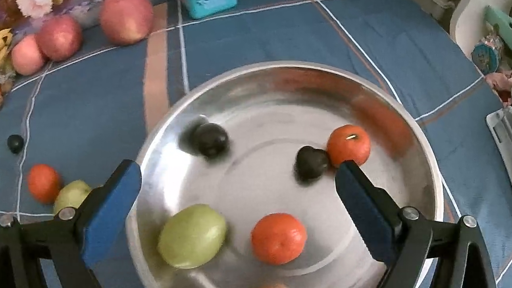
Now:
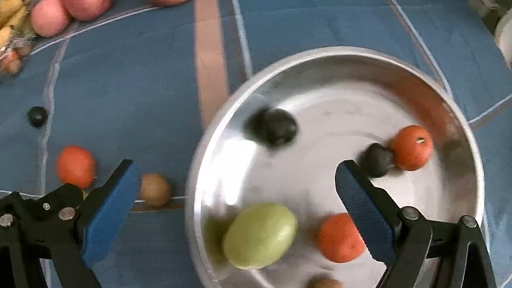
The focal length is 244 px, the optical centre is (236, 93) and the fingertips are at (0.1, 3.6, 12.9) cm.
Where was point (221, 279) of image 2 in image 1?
[158, 278]
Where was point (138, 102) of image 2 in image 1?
[97, 127]
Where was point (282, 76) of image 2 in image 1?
[211, 94]
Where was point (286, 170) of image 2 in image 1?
[221, 178]
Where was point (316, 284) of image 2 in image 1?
[255, 286]
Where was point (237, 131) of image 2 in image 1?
[173, 145]
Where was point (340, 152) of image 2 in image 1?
[274, 158]
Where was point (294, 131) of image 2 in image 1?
[224, 141]
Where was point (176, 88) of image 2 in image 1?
[128, 114]
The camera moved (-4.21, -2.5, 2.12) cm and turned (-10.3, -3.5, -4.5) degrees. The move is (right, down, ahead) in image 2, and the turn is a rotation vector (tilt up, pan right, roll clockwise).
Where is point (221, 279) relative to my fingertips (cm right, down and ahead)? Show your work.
In image 1: (158, 278)
Lens distortion: large, but it mostly cancels out here
Corrected for the turn = (158, 278) rotated by (10.3, 3.5, 4.5) degrees = (170, 209)
Shift in y = 209 - 279 = -70 px
Pixels from centre = 209 - 93 = 116 px
Depth = (focal length · move down - pixels from centre · move ahead) / shift = (244 · (-2.5) - 116 · 2.12) / (-70) = (-610 - 245.92) / (-70) = -855.92 / (-70) = 12.2 cm
Right of the camera ≈ -0.9 cm
Down from the camera ≈ 11.8 cm
From the fingertips = (right, down, depth) - fingertips = (-0.9, 11.8, 12.2) - (0.1, 3.6, 12.9) = (-1.0, 8.2, -0.7) cm
Between the fingers? no
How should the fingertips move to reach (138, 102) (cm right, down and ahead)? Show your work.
In image 1: (97, 127)
Lens distortion: too large to triangulate
Estimated depth ≈ 21.6 cm
Right of the camera ≈ -9.2 cm
Down from the camera ≈ 0.8 cm
From the fingertips = (right, down, depth) - fingertips = (-9.2, 0.8, 21.6) - (0.1, 3.6, 12.9) = (-9.3, -2.8, 8.7) cm
Between the fingers? no
